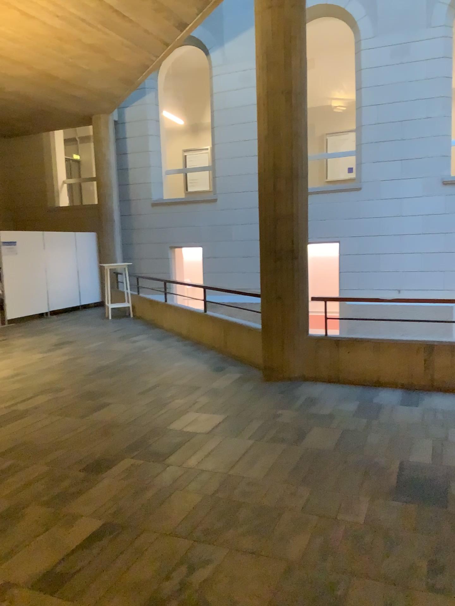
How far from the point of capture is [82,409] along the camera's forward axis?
4.74m

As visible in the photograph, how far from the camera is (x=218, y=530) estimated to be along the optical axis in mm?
2711

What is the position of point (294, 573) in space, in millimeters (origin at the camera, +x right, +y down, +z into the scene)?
(314, 1292, 2355)

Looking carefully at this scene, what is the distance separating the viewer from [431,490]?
306cm

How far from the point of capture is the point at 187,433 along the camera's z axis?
411 centimetres

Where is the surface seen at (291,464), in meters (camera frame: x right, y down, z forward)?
(0.45, 1.16, 3.48)

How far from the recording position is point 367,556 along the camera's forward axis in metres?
2.46

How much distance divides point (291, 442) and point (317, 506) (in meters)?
0.94

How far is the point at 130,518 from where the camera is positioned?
9.36 ft

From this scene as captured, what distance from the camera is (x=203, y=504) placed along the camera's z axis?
2979mm

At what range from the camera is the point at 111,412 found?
4668mm

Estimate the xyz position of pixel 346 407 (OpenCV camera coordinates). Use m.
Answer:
(1.10, 1.02, 4.64)

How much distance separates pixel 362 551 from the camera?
8.18 feet

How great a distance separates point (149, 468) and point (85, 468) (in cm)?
45
